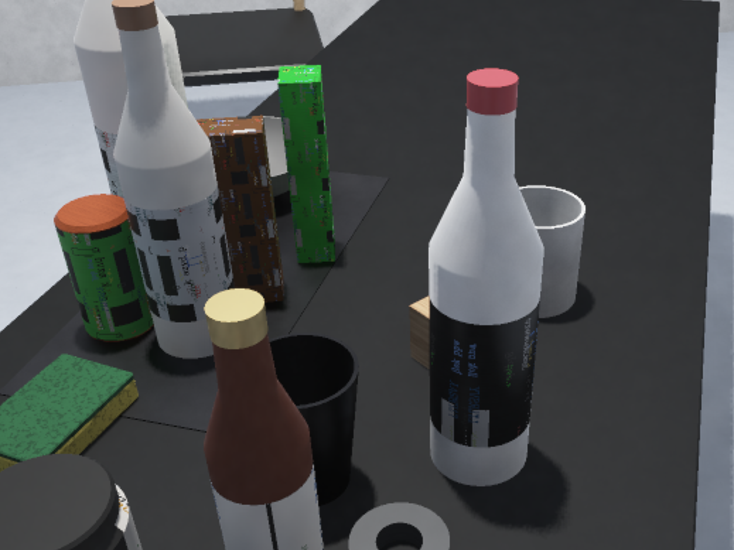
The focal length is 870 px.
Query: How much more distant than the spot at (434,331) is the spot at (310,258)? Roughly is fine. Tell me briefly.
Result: Something like 32 cm.
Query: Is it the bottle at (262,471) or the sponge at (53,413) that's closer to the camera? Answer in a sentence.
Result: The bottle is closest.
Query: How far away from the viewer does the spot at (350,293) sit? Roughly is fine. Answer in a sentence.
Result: I'd estimate 87 cm.
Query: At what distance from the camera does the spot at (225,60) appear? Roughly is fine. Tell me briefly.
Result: Roughly 190 cm.
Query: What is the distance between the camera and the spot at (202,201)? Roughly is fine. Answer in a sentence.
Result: The spot at (202,201) sits about 72 cm away.
